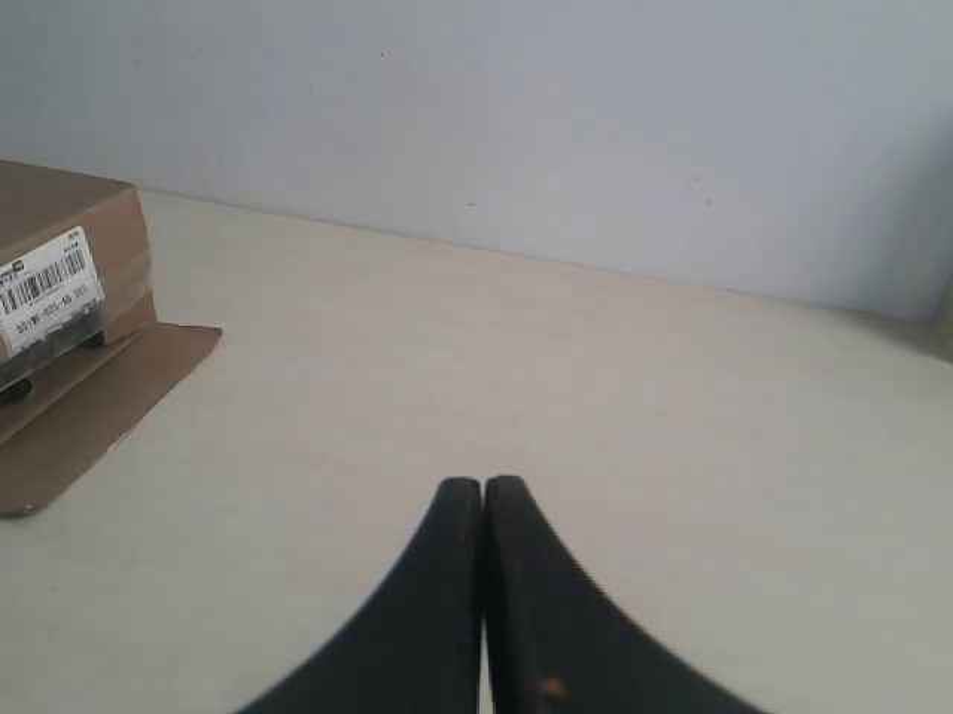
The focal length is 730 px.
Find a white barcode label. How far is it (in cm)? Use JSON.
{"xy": [51, 286], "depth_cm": 41.1}
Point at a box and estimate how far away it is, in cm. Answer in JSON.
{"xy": [87, 356], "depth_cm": 46.1}
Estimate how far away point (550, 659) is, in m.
0.069
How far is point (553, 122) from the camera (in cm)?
62.6
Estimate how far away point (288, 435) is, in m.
0.434
